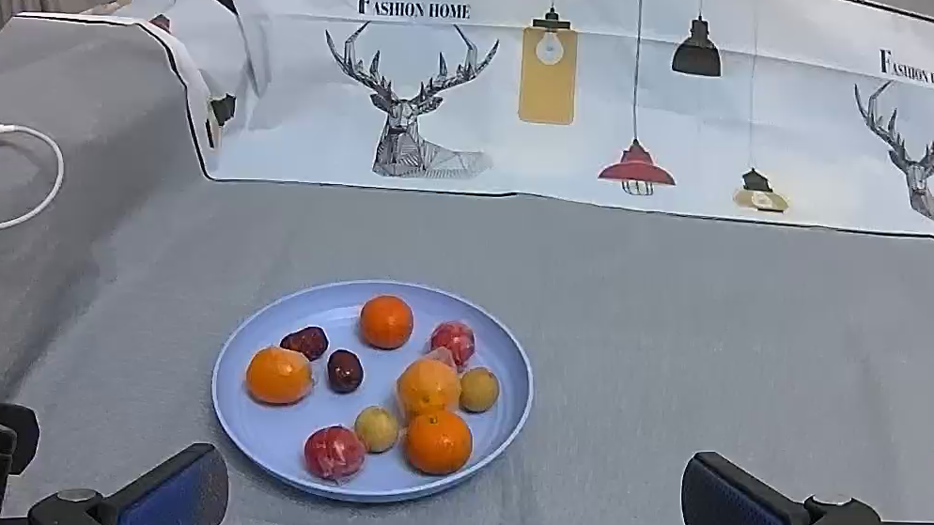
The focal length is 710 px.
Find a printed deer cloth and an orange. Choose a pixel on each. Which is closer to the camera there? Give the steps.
Printed deer cloth: at (678, 89), depth ≈ 73.5 cm
Orange: at (439, 440), depth ≈ 38.6 cm
Compare the depths: 38.6 < 73.5
Answer: orange
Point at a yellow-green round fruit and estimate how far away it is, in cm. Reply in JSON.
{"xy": [376, 424], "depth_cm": 39.8}
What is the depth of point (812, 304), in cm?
55.1
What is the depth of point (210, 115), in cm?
68.8
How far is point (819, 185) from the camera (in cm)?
70.6
